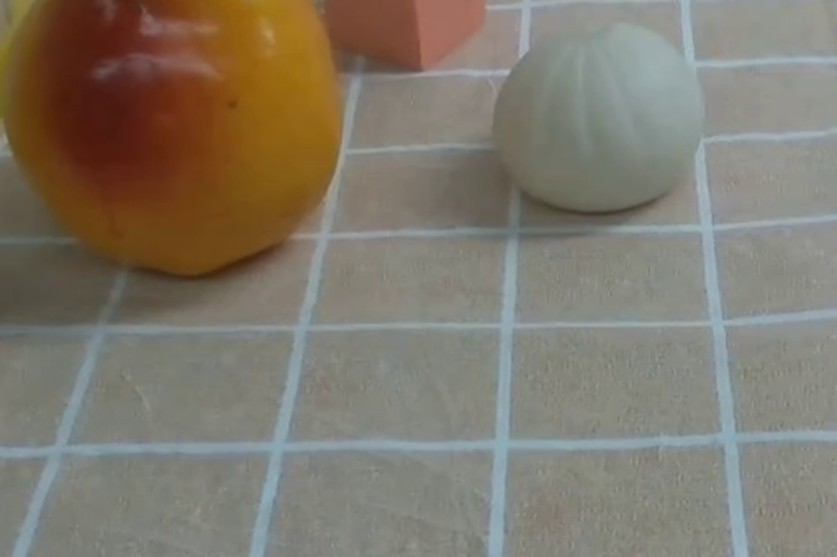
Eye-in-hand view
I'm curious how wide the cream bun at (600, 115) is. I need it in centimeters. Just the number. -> 5.0
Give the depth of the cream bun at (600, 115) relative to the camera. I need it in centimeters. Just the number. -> 34.5
